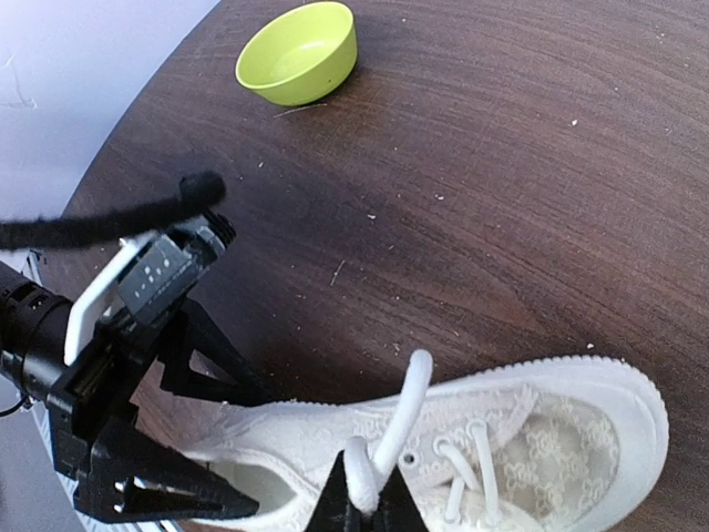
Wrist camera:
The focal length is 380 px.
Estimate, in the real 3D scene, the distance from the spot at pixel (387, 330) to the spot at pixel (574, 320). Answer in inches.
about 4.3 inches
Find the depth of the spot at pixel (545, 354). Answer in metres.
about 0.185 metres
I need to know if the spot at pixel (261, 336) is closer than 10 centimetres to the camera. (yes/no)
no
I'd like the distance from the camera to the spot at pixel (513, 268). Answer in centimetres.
about 20.7 centimetres
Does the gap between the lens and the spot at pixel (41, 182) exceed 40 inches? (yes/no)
no
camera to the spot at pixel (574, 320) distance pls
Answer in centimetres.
about 18.4 centimetres
